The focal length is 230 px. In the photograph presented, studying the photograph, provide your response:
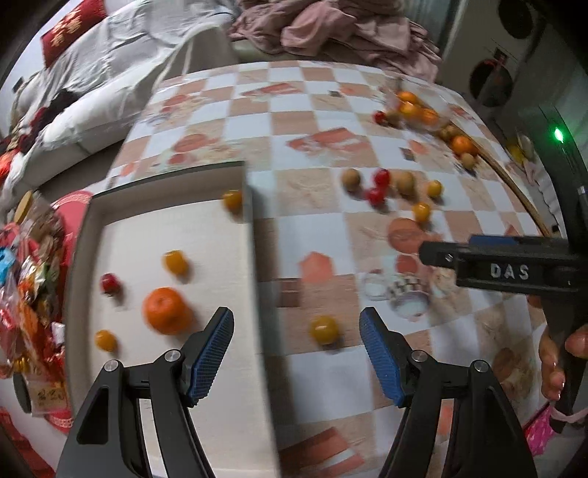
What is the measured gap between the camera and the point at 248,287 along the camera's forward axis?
0.614ft

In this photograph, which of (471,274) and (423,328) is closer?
(471,274)

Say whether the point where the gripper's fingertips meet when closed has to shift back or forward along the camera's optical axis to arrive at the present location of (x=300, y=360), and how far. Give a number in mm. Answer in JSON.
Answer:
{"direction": "forward", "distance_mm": 37}

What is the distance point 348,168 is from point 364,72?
35.8 centimetres

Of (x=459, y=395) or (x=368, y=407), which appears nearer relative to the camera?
(x=459, y=395)

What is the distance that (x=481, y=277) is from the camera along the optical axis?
8.9 cm

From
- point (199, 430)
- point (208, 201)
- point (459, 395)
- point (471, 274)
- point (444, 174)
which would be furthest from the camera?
point (444, 174)

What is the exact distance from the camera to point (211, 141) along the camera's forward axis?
264 millimetres

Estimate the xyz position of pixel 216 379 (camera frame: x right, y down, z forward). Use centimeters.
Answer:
(-6.4, 10.3, 15.3)

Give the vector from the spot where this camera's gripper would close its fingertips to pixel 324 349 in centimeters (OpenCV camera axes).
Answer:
(2.3, 4.5, 4.1)

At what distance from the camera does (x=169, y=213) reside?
0.215m

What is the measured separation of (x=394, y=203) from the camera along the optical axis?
0.231 m

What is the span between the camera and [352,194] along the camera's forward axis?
23.3 centimetres

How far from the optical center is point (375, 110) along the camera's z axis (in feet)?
1.016

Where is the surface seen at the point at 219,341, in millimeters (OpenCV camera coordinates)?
(-35, 41, 93)

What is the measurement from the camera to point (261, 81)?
34.1 centimetres

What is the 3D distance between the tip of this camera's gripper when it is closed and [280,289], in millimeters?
61

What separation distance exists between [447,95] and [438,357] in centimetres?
60.2

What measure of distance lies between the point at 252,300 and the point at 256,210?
4.03 inches

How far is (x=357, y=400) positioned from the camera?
15.3 centimetres

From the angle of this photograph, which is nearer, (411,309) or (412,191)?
(411,309)

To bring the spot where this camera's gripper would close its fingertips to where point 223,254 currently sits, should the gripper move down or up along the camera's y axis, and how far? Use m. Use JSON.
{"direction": "up", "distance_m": 0.031}

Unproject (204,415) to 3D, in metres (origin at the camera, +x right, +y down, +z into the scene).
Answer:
(-0.075, 0.134, 0.138)

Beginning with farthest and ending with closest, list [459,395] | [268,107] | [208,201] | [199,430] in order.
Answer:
[268,107] → [208,201] → [199,430] → [459,395]

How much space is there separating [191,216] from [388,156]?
250 mm

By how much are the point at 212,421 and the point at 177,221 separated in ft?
0.632

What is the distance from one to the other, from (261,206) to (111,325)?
0.200m
